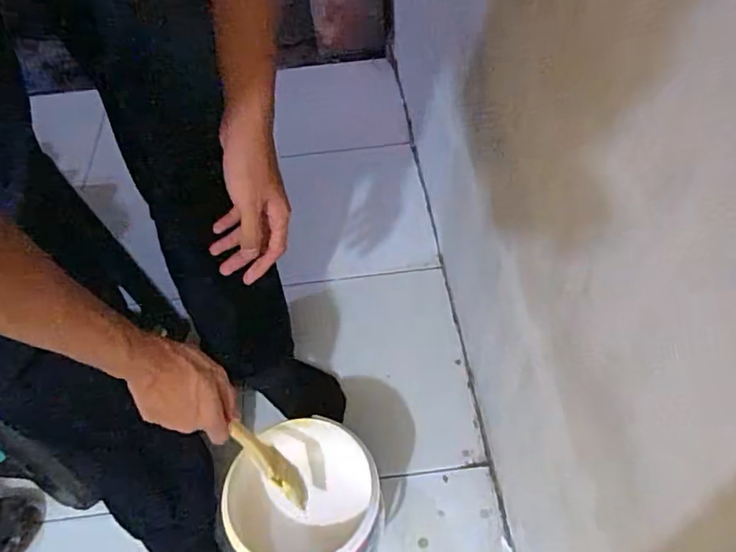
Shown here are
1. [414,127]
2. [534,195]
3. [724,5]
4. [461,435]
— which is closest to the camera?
[724,5]

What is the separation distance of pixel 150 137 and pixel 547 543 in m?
0.70

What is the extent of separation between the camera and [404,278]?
109.6 centimetres

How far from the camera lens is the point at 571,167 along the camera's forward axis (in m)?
0.46

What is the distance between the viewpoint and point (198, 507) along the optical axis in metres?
0.81

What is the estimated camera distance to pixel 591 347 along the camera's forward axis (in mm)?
455

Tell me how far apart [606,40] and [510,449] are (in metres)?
0.55

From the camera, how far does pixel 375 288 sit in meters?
1.09

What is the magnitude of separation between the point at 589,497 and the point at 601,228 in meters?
0.24

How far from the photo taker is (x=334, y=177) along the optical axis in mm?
1288

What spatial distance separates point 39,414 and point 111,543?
0.28 meters

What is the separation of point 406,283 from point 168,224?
469mm

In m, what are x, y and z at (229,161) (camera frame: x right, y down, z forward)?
(-0.135, -0.111, 0.542)

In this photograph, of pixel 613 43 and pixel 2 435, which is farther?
pixel 2 435

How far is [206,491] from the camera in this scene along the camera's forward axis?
81.8 cm

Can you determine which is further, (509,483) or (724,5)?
(509,483)

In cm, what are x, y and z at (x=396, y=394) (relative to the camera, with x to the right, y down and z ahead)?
(4.8, 20.4, 95.5)

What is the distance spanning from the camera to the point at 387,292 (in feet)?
3.55

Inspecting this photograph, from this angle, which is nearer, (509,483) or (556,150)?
(556,150)

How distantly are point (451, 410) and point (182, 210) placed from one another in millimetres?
530

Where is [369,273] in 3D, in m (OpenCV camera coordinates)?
(0.003, -0.005, 1.154)

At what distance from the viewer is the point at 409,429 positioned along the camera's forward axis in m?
0.92

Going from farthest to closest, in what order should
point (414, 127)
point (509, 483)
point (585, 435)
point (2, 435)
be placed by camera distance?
1. point (414, 127)
2. point (509, 483)
3. point (2, 435)
4. point (585, 435)
